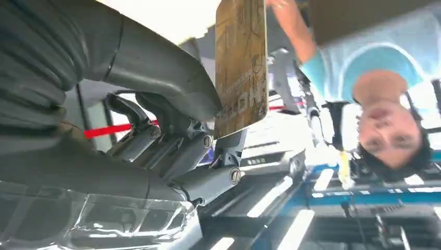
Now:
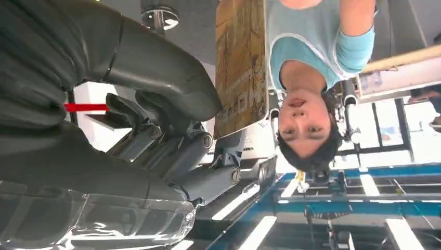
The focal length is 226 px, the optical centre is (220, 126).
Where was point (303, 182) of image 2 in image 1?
[348, 178]
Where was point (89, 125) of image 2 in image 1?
hidden
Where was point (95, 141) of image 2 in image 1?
hidden
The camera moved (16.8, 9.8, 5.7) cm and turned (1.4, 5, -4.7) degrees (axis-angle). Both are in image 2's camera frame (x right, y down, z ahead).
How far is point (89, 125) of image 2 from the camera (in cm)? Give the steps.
Same point in image 1: hidden, so can't triangulate
Depth ~ 330.1 cm
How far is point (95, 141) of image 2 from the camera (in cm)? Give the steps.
Same point in image 1: hidden, so can't triangulate
Depth ~ 329.7 cm
